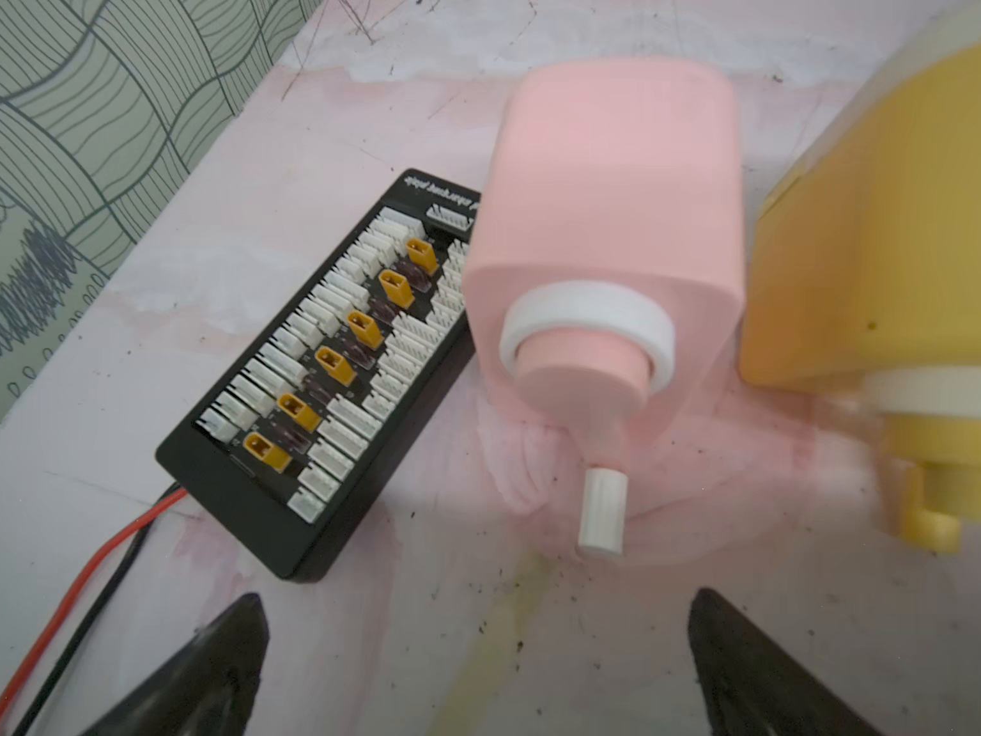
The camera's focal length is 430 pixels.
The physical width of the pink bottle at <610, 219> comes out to 51 mm.
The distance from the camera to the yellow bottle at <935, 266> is 71 mm.
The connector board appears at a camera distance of 147 mm.
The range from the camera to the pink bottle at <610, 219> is 80 mm.
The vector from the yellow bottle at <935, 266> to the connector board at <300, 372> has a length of 157 mm.
